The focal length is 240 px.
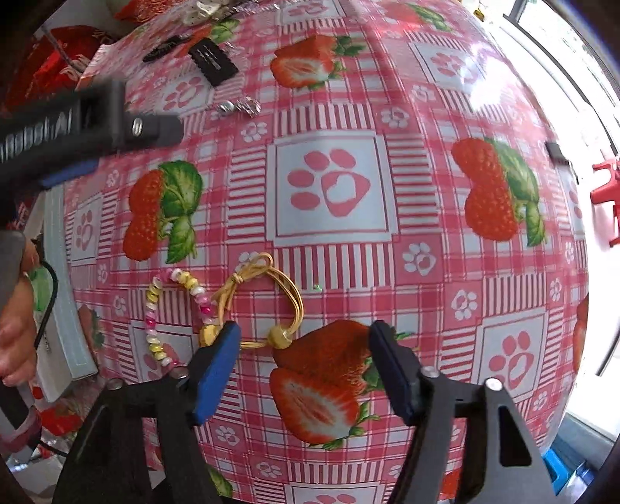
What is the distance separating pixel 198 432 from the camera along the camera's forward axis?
139mm

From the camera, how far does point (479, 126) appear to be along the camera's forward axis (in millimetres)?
119

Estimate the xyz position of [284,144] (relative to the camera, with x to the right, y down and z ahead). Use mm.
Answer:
(-12, -78, 140)

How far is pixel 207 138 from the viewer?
152 millimetres

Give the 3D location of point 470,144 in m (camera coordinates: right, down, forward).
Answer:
(0.116, -0.083, 0.120)

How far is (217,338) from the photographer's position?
0.312ft

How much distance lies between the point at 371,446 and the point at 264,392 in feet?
0.263

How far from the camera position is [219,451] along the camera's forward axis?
0.442 feet

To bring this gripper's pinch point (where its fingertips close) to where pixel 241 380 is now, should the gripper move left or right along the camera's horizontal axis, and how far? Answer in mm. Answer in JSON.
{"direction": "left", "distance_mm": 40}

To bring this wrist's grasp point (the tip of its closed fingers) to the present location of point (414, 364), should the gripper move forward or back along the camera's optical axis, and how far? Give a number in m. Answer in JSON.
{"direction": "back", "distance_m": 0.053}

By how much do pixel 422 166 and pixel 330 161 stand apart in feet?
0.189

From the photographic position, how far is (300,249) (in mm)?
133

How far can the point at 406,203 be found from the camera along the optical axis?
12.6 cm

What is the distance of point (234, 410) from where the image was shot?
5.30 inches

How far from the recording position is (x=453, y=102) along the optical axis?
12.2cm

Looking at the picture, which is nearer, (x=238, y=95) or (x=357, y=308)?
(x=357, y=308)

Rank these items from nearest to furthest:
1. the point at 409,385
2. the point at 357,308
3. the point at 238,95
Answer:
the point at 409,385, the point at 357,308, the point at 238,95

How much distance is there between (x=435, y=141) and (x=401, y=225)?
0.066 m

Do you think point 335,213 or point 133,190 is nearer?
point 335,213

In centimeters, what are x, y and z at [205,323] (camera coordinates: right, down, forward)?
(-6.1, 3.7, 13.6)

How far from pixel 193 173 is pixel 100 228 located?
12.3 centimetres

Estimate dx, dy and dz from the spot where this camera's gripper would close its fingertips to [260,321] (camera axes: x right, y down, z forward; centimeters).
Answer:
(-2.6, -0.3, 0.6)

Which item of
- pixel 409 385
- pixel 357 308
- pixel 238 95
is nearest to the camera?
pixel 409 385

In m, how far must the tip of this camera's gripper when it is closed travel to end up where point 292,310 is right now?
0.013

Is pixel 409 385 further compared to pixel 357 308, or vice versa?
pixel 357 308

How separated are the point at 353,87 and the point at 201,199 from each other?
0.444 feet

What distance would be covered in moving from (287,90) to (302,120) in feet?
0.117
